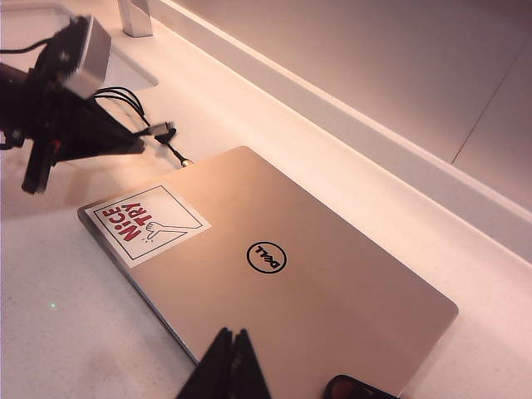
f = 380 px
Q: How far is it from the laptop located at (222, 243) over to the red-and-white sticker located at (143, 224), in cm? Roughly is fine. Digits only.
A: 8
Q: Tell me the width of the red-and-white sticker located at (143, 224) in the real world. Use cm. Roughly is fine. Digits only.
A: 9
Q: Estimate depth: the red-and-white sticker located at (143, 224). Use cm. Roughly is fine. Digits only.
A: 38
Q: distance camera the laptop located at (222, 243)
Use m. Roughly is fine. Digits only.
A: 0.38
